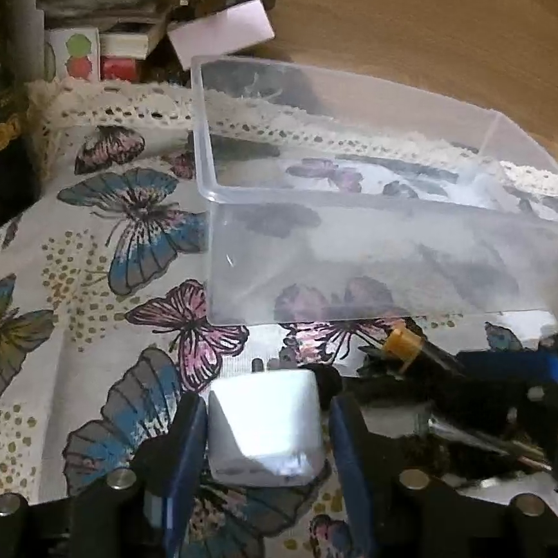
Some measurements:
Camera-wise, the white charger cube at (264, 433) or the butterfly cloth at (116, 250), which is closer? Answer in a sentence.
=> Of the white charger cube at (264, 433) and the butterfly cloth at (116, 250), the camera is closer to the white charger cube.
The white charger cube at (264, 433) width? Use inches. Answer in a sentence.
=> Measured across, the white charger cube at (264, 433) comes to 1.2 in.
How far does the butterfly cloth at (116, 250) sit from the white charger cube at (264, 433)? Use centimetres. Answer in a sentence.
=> The segment joining the white charger cube at (264, 433) and the butterfly cloth at (116, 250) has a length of 13.3 cm.
